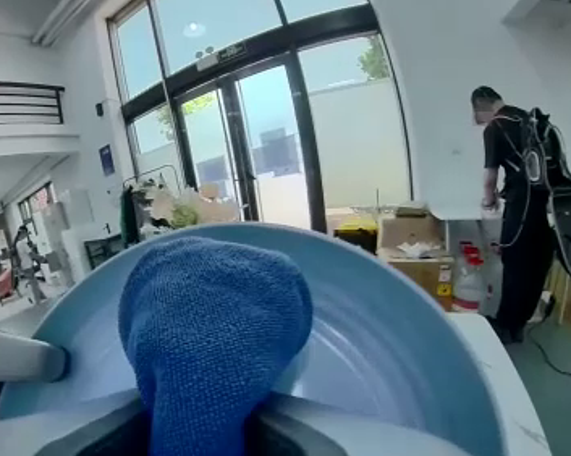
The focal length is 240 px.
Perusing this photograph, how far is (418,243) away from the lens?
75.45 inches

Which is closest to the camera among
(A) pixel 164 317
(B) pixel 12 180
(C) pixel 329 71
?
(A) pixel 164 317

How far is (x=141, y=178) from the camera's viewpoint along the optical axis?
319.9cm

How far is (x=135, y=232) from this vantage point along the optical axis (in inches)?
116.38

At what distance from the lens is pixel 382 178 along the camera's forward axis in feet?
8.472

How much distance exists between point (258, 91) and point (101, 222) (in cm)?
314.3

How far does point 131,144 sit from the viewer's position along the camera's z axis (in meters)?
3.163

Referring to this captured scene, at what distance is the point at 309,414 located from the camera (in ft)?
0.240

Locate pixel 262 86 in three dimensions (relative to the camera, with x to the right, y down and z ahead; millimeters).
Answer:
(-172, -1616, 2706)

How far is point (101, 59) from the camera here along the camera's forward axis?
8.833ft

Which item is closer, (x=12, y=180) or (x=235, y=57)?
(x=235, y=57)

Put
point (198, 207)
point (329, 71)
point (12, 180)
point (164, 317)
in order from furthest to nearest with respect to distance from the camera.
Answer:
point (12, 180) → point (329, 71) → point (198, 207) → point (164, 317)

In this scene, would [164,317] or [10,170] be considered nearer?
[164,317]

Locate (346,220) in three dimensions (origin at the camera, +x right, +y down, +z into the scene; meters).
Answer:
(0.634, -0.079, 2.664)

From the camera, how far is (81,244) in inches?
118.69

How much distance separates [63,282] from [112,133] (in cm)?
290.3

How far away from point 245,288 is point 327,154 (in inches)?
108.95

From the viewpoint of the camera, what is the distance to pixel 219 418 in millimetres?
58

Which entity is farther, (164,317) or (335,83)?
(335,83)

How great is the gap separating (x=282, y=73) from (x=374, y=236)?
1951 mm

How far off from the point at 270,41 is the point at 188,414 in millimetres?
3249

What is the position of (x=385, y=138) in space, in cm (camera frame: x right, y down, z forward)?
(101.7, -88.1, 250.8)

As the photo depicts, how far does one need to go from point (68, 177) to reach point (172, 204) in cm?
481.5
